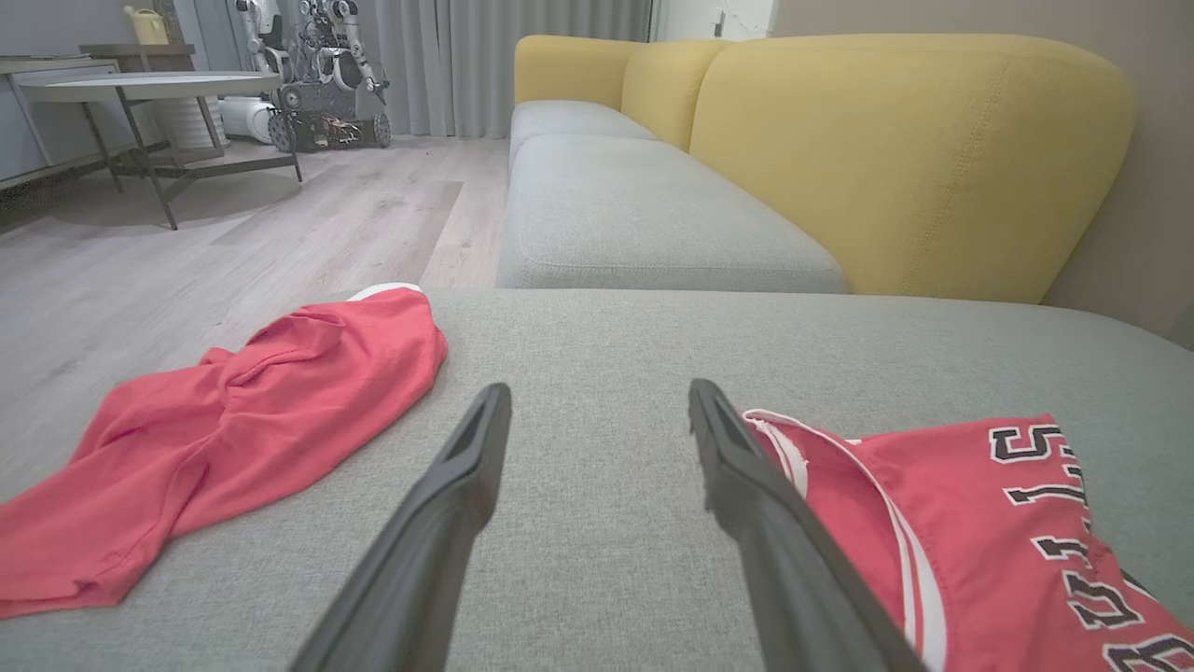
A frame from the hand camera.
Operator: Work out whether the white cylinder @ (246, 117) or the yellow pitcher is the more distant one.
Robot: white cylinder
